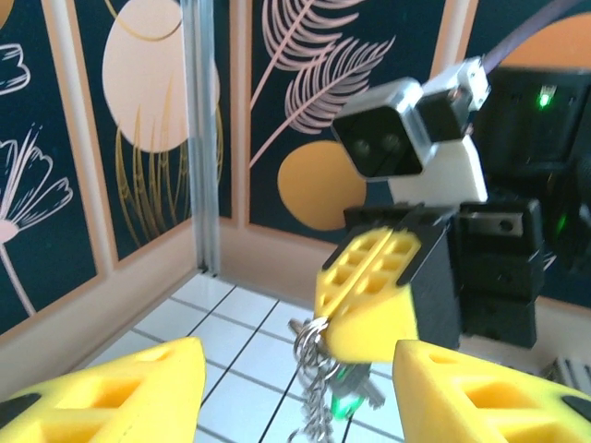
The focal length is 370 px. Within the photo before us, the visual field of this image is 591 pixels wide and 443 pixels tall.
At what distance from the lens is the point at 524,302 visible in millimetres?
165

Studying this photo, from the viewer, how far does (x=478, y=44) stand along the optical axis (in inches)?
20.36

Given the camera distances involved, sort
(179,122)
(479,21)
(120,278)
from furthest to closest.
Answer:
(179,122), (120,278), (479,21)

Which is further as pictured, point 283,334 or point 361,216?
point 283,334

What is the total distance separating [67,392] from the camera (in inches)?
2.56

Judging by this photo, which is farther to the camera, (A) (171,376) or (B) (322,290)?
(B) (322,290)

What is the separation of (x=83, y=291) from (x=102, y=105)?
0.936 feet

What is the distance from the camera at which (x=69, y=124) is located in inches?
19.07

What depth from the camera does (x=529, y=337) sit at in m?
0.166

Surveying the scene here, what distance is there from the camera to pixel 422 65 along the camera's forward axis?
0.554m

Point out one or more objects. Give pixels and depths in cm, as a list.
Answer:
- metal corner post [199,138]: 73.2 cm
- key [355,379]: 16.4 cm

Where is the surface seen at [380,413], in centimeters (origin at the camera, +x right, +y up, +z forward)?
(12.5, -27.4, 52.2)

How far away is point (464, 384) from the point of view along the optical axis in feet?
0.231

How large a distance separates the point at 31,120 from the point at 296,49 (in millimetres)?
406

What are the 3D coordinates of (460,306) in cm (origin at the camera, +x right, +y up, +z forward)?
(8.4, -4.2, 18.3)

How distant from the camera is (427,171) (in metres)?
0.194

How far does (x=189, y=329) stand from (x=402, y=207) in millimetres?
550

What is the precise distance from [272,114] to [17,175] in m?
0.409
